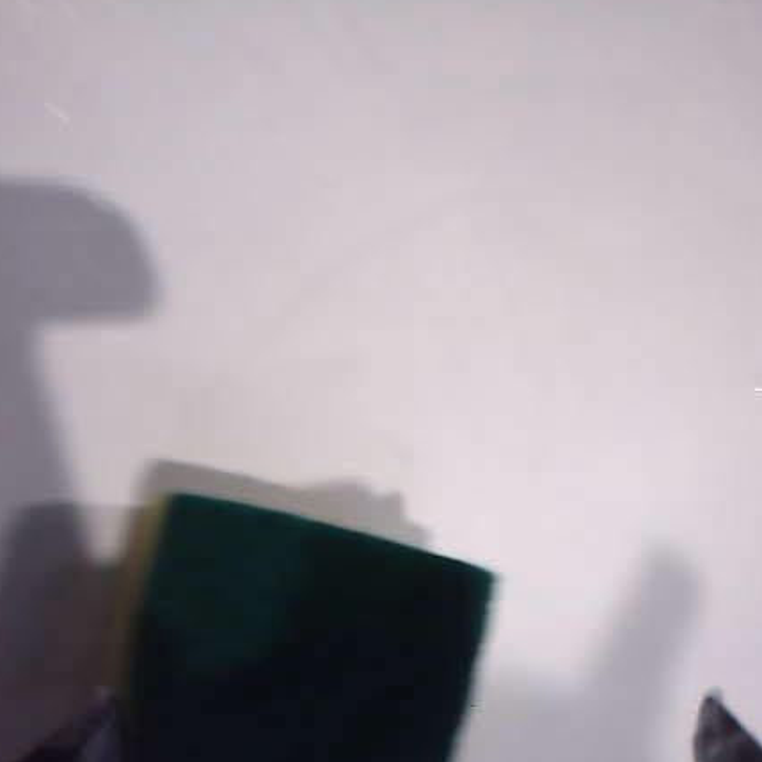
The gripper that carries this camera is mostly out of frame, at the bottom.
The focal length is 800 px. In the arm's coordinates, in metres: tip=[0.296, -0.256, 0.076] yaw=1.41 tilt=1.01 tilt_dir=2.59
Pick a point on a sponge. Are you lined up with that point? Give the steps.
Sponge: pixel (302, 670)
Spot straight below the gripper: (265, 725)
Offset right in the image ≈ 0.005 m
Offset up in the image ≈ 0.010 m
Image right, in the arm's axes = (cos(yaw), sin(yaw)) = (cos(1.41), sin(1.41)) = (0.160, 0.987)
Image up, in the arm's axes = (-sin(yaw), cos(yaw)) = (-0.987, 0.160)
Move = offset right × image right + offset up × image up = 0.005 × (0.160, 0.987) + 0.010 × (-0.987, 0.160) = (-0.009, 0.007) m
New position = tip + move = (0.296, -0.256) + (-0.009, 0.007) = (0.287, -0.249) m
Length of the move = √((-0.009)² + 0.007²) = 0.011 m
Lined up (within 0.02 m)? 0.011 < 0.02, so yes
